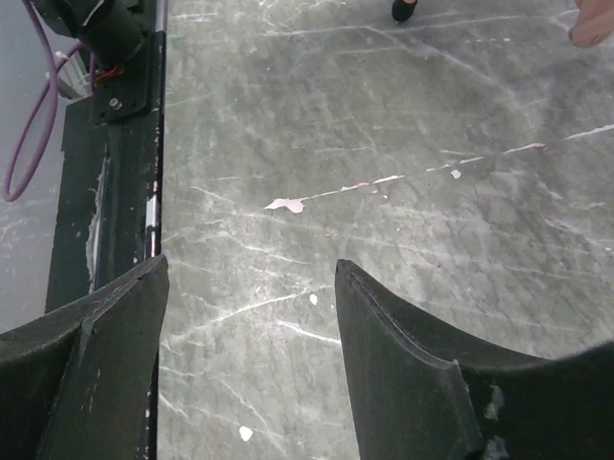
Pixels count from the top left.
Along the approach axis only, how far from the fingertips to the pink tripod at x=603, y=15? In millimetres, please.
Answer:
176 millimetres or so.
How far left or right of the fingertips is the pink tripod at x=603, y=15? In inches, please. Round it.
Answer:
Just about 8 inches right.
